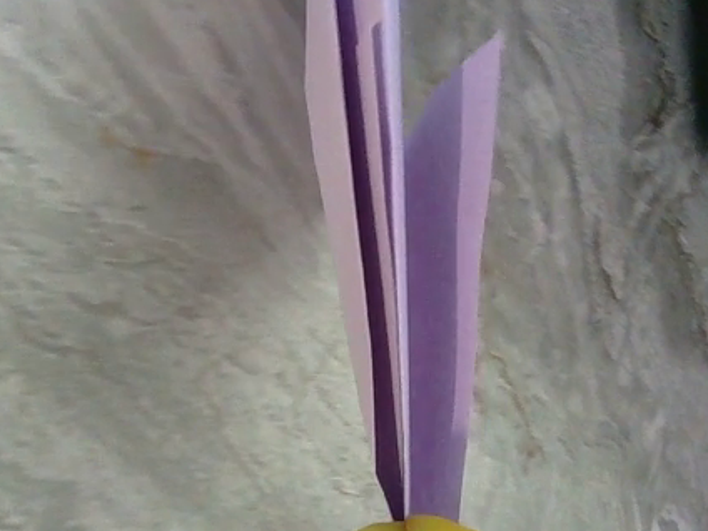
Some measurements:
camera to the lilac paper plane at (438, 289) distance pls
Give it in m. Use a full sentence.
From the viewpoint of this photo, the lilac paper plane at (438, 289) is 0.11 m away.
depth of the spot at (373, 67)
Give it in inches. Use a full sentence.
In camera coordinates, the spot at (373, 67) has a depth of 4 in.
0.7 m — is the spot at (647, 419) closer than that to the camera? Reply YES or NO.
YES
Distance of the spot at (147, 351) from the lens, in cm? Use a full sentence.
The spot at (147, 351) sits 15 cm from the camera.
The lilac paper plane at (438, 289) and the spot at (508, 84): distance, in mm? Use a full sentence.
Taking depth into account, the lilac paper plane at (438, 289) and the spot at (508, 84) are 141 mm apart.
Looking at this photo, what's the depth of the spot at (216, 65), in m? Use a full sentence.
In camera coordinates, the spot at (216, 65) has a depth of 0.16 m.
